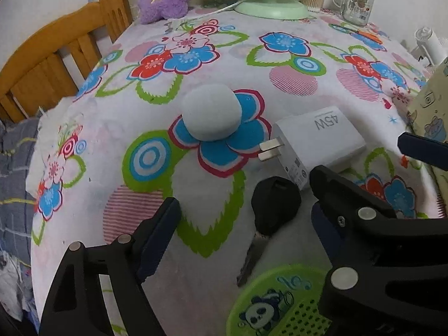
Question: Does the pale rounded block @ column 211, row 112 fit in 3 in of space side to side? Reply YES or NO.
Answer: YES.

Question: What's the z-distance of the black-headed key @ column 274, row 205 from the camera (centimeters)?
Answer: 11.3 cm.

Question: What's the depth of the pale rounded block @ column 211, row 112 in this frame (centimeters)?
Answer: 14.1 cm.

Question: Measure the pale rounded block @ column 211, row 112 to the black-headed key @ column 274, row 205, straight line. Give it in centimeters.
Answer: 7.9 cm.

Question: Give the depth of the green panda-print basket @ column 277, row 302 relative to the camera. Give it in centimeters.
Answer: 7.9 cm.

